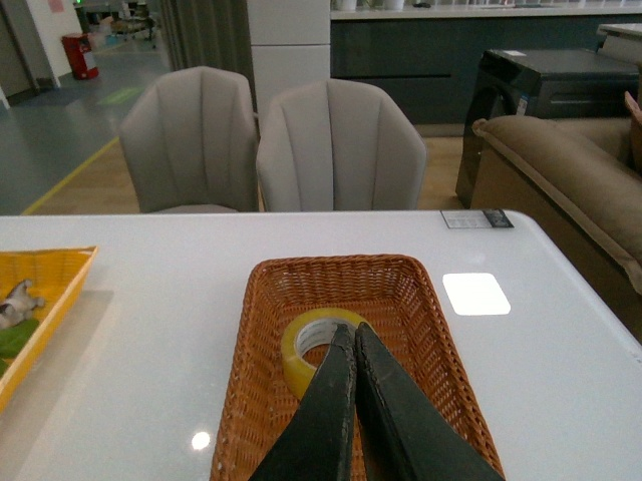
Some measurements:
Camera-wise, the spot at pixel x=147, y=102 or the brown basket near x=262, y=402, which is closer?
The brown basket near x=262, y=402

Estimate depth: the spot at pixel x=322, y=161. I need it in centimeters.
112.0 centimeters

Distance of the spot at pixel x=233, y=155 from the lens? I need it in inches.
52.8 inches

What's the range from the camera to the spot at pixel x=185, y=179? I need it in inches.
58.1 inches

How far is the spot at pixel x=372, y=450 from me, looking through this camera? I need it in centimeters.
8.0 centimeters

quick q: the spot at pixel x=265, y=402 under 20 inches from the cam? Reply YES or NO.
YES

